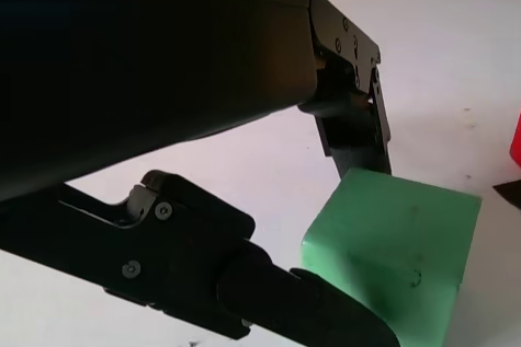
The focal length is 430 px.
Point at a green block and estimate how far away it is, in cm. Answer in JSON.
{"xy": [388, 239], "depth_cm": 14.0}
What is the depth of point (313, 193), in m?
0.243
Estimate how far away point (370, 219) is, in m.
0.147
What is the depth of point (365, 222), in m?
0.146
